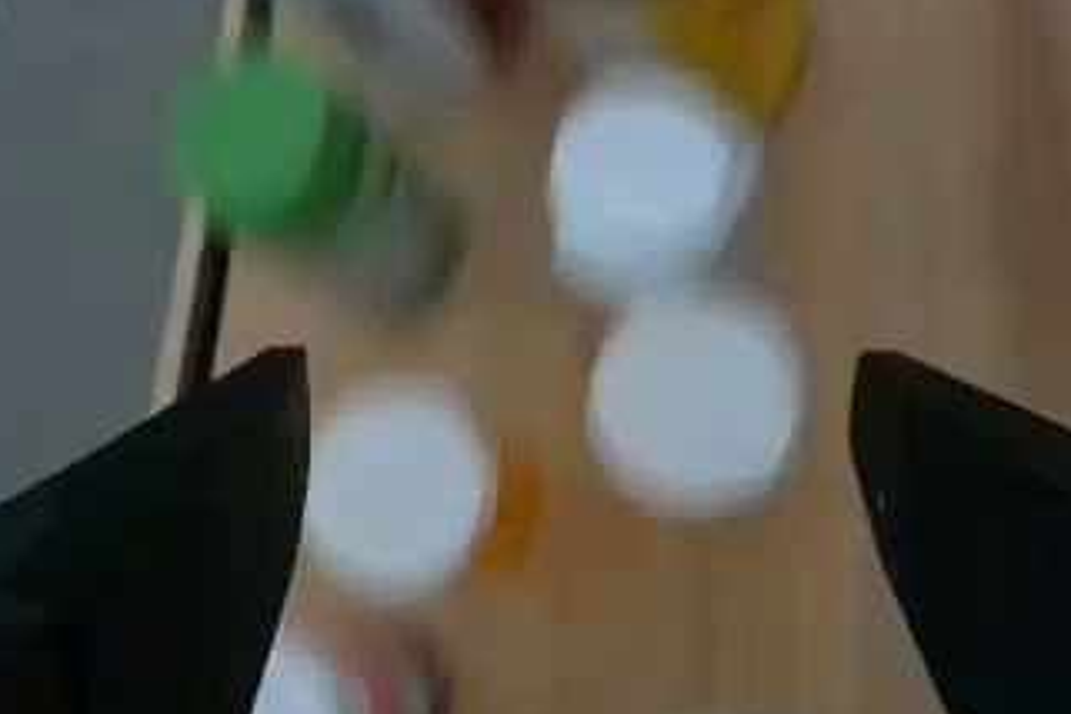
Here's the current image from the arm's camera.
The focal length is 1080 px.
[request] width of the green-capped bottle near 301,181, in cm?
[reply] Approx. 4 cm
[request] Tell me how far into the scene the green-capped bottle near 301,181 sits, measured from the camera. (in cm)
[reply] Approx. 24 cm
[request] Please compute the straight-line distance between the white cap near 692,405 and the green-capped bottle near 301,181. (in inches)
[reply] Approx. 4 in
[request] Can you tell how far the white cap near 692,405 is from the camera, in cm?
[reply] Approx. 23 cm
